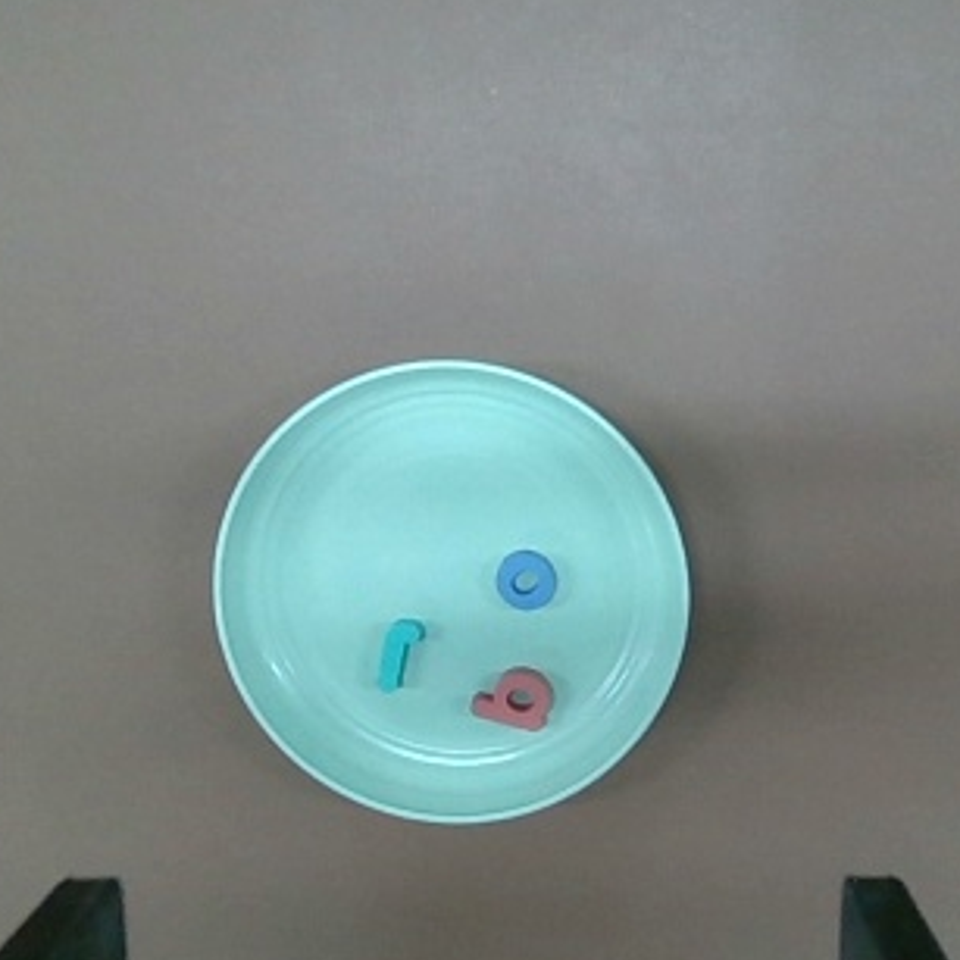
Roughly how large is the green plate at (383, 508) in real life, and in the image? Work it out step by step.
Real size: about 19.7 cm
Opposite edges: (214, 592), (689, 592)
Size in the image = 689 - 214 = 475 px
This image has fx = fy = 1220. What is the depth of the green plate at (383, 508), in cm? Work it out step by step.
Distance from the camera = focal length * real size / size in the image = 1220 * 19.7 / 475 = 50.6 cm
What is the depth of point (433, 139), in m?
0.496
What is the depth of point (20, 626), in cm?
53.7
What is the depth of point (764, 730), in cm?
52.8
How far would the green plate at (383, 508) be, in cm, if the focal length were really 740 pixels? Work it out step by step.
Distance from the camera = focal length * real size / size in the image = 740 * 19.7 / 475 = 30.7 cm
